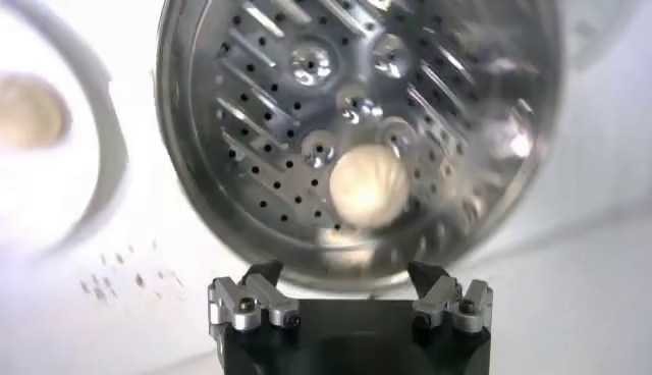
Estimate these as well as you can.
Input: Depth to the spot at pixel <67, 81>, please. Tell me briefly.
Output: From where the picture was taken, the spot at pixel <67, 81> is about 14.9 in away.
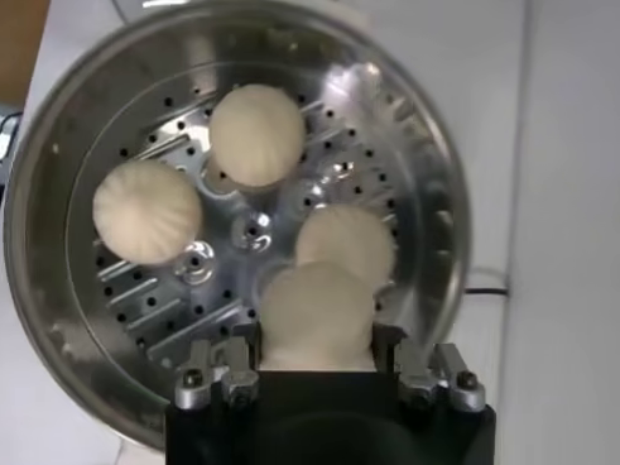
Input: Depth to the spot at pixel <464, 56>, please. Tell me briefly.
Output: From where the picture was taken, the spot at pixel <464, 56> is about 21.4 in away.
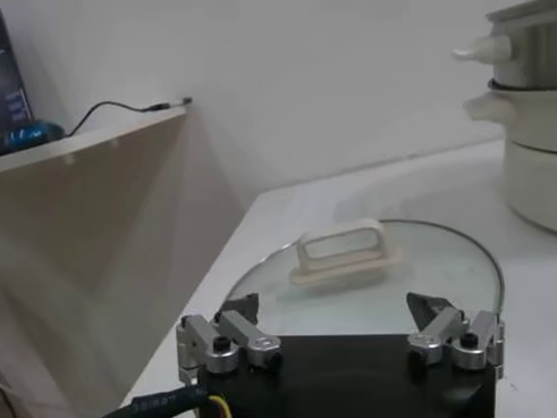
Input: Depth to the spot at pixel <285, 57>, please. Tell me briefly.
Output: From where the picture was taken, the spot at pixel <285, 57> is about 27.2 in away.
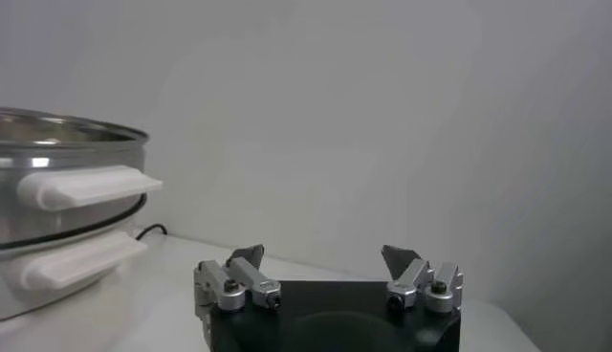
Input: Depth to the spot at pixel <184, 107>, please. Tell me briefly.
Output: From where the picture was taken, the spot at pixel <184, 107> is about 22.8 in away.
